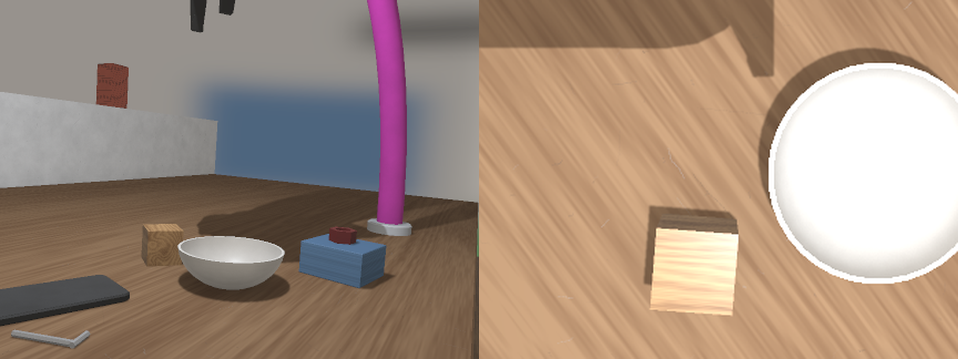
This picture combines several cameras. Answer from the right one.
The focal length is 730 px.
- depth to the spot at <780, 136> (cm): 42.2
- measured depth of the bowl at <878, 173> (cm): 46.4
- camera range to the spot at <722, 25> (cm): 45.5
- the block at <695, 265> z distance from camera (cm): 42.7
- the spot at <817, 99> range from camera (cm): 43.8
